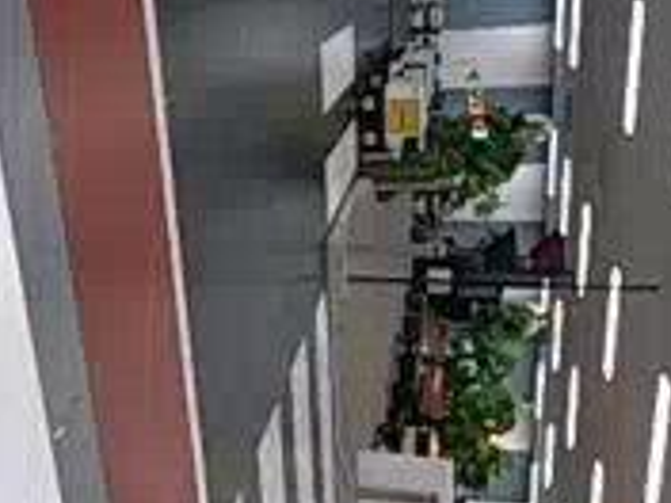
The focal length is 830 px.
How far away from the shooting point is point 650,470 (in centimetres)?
703.5

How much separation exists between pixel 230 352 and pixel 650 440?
444.5 centimetres

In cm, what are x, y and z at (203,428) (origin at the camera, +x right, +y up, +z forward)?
(-59.7, -79.9, 366.4)

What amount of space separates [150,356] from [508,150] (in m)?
7.092

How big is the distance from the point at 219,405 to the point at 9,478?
3.452m

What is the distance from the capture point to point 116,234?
2.665m

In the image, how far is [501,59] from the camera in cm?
1443.8

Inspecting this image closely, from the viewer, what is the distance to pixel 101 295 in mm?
2552

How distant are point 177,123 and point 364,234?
5.274 meters

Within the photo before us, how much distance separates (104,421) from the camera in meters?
2.581

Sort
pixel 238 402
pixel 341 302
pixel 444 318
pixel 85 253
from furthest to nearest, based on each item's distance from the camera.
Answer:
pixel 444 318
pixel 341 302
pixel 238 402
pixel 85 253

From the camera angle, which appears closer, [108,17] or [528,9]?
[108,17]

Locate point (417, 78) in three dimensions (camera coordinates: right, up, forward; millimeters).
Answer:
(832, 1836, 8993)

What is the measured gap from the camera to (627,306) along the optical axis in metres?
8.341

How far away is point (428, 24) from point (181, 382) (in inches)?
477.80

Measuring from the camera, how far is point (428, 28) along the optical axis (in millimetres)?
14470

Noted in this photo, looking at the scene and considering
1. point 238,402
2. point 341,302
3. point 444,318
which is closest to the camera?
point 238,402

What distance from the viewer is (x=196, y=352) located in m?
3.568

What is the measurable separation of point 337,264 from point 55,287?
4.918 m

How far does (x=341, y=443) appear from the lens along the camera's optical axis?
303.31 inches

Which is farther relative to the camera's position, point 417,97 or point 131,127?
point 417,97

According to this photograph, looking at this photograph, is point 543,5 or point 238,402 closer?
point 238,402

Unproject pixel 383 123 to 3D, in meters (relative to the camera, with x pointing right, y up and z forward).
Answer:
(0.474, 1.361, 9.009)
